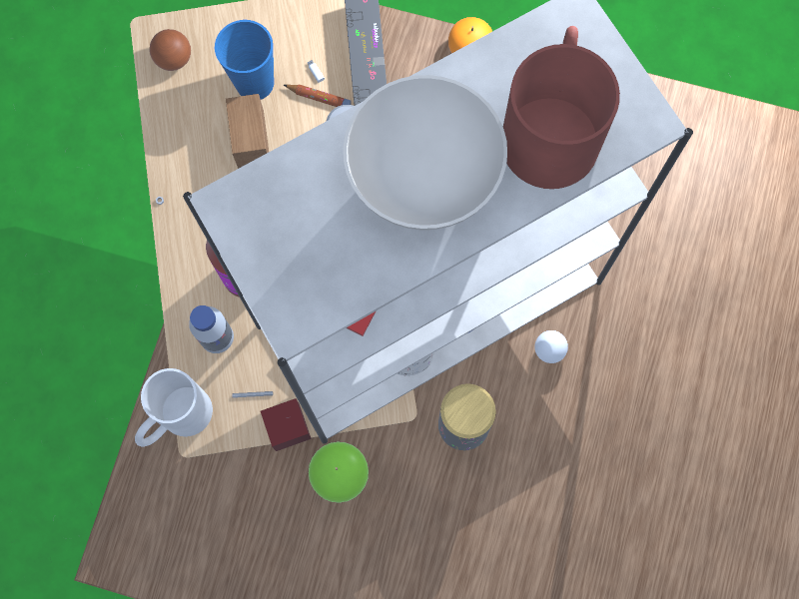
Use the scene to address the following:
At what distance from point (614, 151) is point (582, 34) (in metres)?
0.12

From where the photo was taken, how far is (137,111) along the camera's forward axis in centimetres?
240.4

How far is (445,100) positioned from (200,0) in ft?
5.28

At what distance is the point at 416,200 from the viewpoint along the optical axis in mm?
1009

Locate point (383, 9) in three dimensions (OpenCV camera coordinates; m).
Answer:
(-0.024, -0.415, 1.626)

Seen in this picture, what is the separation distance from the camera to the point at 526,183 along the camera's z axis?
3.337 feet

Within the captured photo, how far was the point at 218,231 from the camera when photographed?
1008 millimetres

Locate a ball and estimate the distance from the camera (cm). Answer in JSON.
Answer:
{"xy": [170, 50], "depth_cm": 155.1}

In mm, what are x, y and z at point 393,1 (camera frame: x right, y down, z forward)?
(-14, -647, 2465)

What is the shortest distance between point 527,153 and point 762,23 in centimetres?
169.7

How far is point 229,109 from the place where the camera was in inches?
60.05

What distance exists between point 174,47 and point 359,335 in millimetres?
613

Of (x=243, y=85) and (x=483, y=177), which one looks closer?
(x=483, y=177)

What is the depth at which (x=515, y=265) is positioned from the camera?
1171mm

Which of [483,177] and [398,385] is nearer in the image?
[483,177]

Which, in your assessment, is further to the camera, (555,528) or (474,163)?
(555,528)

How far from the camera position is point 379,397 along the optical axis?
58.01 inches

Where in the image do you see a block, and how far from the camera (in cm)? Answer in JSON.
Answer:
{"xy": [247, 128], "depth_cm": 151.8}

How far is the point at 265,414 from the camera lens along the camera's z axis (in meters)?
1.43
